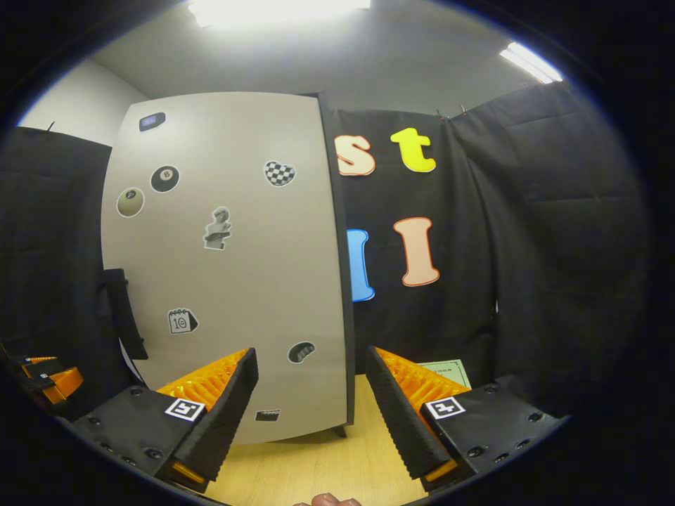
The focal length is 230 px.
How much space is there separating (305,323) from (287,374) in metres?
0.108

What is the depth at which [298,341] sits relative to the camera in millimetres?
324

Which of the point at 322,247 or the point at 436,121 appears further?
the point at 436,121

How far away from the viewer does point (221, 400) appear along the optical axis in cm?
7.0

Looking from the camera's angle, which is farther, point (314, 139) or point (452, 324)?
point (452, 324)

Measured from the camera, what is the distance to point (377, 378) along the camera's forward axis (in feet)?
0.383

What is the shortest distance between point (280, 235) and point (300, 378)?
272mm

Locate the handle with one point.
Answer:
(124, 313)

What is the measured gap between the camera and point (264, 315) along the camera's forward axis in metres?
0.301

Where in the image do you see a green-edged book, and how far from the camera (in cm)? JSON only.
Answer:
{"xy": [446, 368], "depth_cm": 55.9}

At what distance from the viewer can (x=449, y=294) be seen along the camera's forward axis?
83.2 centimetres

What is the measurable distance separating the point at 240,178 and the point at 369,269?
642 millimetres

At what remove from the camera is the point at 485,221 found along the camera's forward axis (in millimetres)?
801

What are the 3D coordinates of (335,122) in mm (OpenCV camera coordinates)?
(9, -685, 881)

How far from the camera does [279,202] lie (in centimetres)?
31.6

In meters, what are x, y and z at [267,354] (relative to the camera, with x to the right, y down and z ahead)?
(-0.103, 0.177, 0.299)

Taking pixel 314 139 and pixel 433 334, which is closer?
pixel 314 139

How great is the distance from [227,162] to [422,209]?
2.602ft

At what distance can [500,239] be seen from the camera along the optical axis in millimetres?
740
